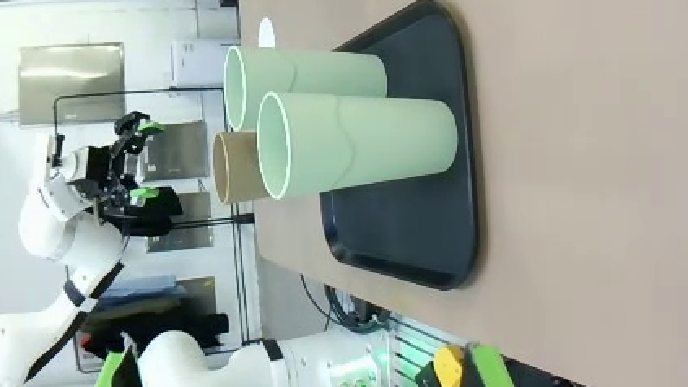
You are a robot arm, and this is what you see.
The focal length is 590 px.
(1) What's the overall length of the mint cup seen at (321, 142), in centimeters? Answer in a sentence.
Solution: End to end, the mint cup seen at (321, 142) spans about 17.0 centimeters.
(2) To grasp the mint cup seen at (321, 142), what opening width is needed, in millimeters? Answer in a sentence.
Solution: The real width of the mint cup seen at (321, 142) is roughly 70 millimeters.
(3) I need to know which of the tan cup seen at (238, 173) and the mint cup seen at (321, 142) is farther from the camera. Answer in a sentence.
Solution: Out of the tan cup seen at (238, 173) and the mint cup seen at (321, 142), the one further from the camera is the tan cup.
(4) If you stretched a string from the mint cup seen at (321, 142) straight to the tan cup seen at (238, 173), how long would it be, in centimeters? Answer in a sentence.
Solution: Measured in 3D, the distance from the mint cup seen at (321, 142) to the tan cup seen at (238, 173) is 23.8 centimeters.
